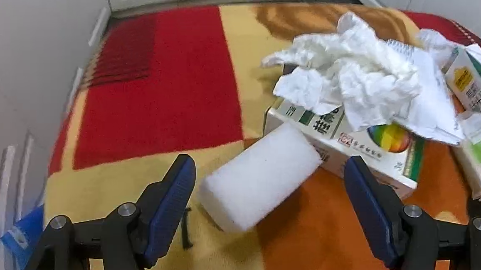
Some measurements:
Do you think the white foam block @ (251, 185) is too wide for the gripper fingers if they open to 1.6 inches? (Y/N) N
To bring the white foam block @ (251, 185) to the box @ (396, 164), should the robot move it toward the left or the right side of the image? right
